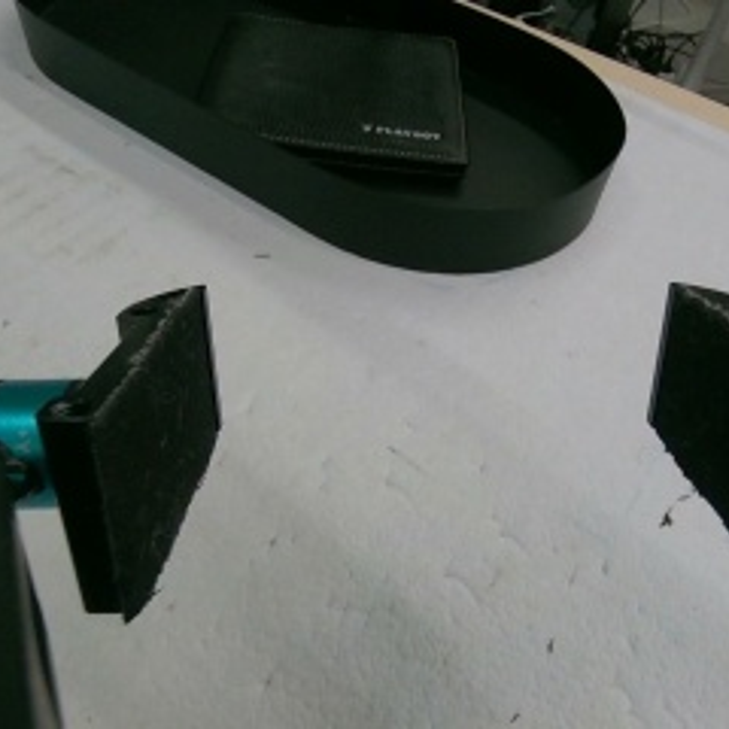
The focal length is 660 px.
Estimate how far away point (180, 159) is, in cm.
26.6
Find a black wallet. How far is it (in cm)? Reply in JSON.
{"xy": [344, 92], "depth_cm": 28.3}
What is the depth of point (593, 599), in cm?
16.9
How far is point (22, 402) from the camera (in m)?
0.084
